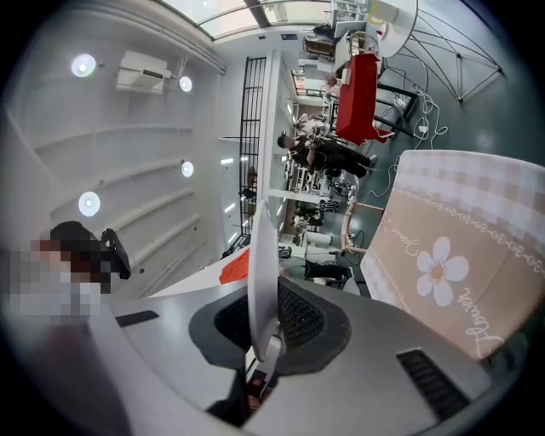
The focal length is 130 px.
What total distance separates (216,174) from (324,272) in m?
6.006

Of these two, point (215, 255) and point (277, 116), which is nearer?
point (277, 116)

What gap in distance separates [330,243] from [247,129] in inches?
197.33

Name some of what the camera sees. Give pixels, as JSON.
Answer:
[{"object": "plate", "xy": [262, 256]}, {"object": "watermelon", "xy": [234, 266]}, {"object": "table", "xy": [464, 256]}]

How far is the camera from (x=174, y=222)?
208.95 inches

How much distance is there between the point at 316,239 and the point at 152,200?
617.9cm

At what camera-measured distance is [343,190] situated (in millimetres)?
2594

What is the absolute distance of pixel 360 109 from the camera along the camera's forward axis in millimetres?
782

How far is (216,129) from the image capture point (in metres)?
4.771

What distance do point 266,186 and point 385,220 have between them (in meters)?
4.694

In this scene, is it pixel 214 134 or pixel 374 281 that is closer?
pixel 374 281

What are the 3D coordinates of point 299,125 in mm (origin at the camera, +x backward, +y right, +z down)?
(-3084, 685, -2426)

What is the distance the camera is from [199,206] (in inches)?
259.24

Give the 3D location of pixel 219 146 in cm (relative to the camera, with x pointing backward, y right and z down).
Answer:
(-575.3, -272.5, -344.1)

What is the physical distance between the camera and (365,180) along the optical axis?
1.922m

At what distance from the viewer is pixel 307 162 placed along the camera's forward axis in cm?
180.8

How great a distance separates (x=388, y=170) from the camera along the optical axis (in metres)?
1.270

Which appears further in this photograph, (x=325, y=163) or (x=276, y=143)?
(x=276, y=143)
